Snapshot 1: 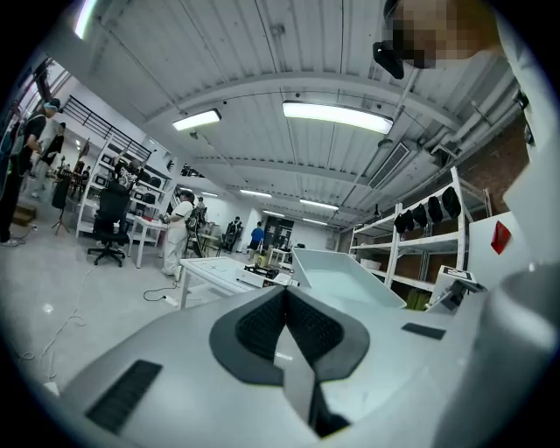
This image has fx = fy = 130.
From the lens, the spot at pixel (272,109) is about 1.66 m away.
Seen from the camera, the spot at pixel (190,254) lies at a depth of 3.13 m.
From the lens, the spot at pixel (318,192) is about 4.08 m away.
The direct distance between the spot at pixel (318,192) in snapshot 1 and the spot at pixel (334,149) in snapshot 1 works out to 1.99 m.
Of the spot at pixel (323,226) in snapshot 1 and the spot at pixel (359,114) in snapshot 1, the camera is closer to the spot at pixel (359,114) in snapshot 1.
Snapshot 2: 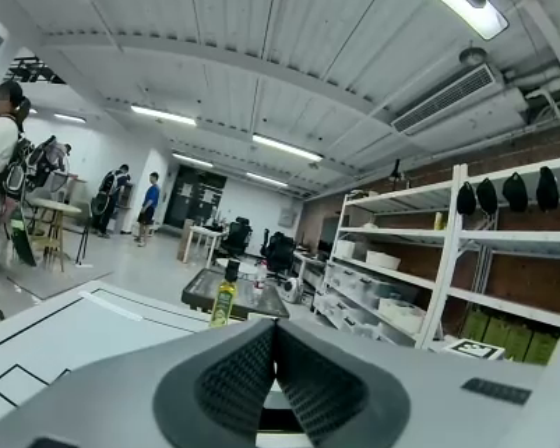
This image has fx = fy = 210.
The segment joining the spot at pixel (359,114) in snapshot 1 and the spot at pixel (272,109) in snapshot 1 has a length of 1.30 m.
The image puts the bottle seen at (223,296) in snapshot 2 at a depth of 0.52 m.
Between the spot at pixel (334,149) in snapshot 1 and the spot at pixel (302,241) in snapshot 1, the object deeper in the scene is the spot at pixel (302,241) in snapshot 1.
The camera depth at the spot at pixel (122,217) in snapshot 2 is 4.17 m.
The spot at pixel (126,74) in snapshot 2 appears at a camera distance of 2.47 m.
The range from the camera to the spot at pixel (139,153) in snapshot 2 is 4.06 m.
